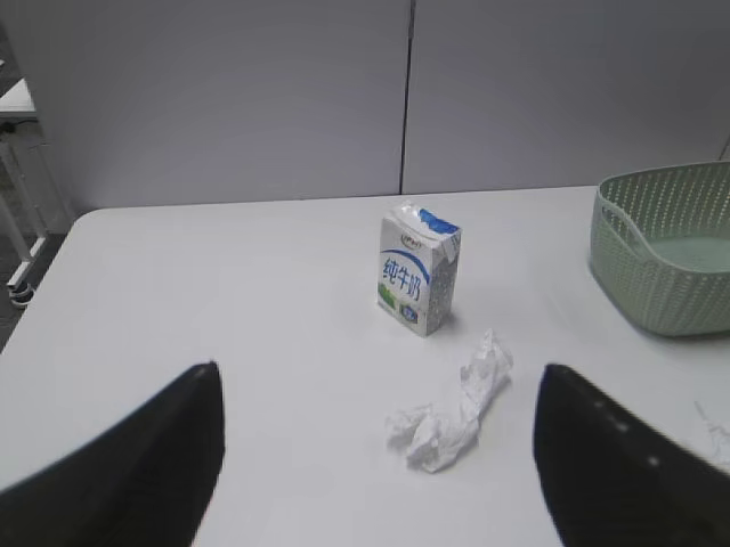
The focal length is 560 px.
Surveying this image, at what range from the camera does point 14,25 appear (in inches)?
20.74

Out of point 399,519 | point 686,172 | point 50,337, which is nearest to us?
point 399,519

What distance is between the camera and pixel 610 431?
0.291 feet

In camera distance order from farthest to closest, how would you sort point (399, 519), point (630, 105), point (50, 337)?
point (630, 105) → point (50, 337) → point (399, 519)

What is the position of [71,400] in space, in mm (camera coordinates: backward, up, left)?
(-448, -116, 233)

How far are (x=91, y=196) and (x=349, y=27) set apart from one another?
0.346 meters

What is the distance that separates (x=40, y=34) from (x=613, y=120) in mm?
617

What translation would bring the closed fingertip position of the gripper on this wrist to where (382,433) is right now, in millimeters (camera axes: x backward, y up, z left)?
(-308, -105, -11)

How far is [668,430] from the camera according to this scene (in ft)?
1.430

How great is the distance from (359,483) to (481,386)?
0.386ft

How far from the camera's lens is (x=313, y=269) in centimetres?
57.6

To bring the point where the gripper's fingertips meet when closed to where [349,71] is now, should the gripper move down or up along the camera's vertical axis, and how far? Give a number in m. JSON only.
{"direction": "up", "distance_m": 0.225}

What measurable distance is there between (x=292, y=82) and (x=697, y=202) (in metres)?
0.445

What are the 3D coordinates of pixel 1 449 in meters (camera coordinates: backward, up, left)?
(-0.414, -0.143, 0.266)

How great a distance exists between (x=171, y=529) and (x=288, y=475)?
0.328 m

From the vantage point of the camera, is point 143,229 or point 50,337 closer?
point 50,337

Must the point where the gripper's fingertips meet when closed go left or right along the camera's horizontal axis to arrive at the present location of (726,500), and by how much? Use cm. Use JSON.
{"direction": "right", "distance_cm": 4.3}

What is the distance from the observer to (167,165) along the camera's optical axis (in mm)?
633

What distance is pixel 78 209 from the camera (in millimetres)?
653

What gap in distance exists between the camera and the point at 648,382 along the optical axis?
18.52 inches

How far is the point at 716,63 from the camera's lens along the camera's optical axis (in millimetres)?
639

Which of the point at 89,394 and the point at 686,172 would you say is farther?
the point at 686,172

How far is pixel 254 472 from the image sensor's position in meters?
0.404

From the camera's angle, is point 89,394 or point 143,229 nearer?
point 89,394

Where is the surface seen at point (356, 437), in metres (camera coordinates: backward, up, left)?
(-0.426, -0.138, 0.006)

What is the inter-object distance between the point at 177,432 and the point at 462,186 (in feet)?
2.079

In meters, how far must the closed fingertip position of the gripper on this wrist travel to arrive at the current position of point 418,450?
0.307
